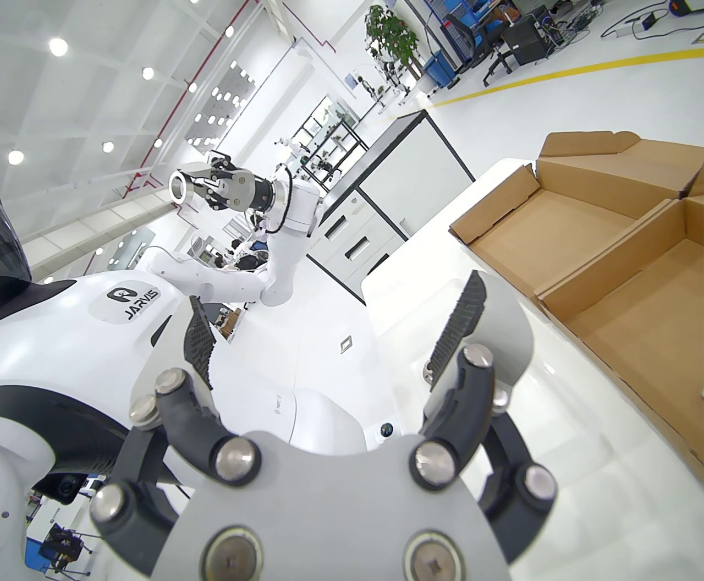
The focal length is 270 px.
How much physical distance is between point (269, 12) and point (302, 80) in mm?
1209

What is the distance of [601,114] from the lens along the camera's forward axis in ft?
4.748

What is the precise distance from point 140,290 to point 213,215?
19.581 ft

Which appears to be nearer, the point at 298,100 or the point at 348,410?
the point at 348,410

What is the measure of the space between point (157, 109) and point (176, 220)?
2.136m

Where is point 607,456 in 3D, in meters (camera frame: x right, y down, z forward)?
(0.290, 0.182, 0.247)

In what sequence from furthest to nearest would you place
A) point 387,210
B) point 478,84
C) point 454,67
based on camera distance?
1. point 454,67
2. point 478,84
3. point 387,210

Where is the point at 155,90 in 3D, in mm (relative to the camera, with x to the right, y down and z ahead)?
(-3108, -3356, 4401)

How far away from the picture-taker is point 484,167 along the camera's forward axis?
2.153m

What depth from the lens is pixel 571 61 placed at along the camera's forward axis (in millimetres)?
2043

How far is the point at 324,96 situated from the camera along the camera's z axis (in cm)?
516.4

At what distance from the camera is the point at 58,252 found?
4.289 meters

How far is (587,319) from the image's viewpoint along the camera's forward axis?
0.342 meters

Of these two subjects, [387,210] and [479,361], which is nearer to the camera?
[479,361]

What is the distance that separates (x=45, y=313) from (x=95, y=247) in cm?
617.6

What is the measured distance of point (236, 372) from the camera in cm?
45.1

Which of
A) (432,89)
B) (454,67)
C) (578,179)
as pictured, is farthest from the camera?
(432,89)

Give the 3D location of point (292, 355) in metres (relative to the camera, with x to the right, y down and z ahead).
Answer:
(-0.463, 0.759, 2.779)

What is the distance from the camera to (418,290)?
0.687 meters

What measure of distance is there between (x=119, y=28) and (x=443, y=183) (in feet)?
16.093

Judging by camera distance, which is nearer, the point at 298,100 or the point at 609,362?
the point at 609,362

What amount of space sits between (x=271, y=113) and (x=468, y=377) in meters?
6.504

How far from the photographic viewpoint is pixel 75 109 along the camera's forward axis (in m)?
3.500
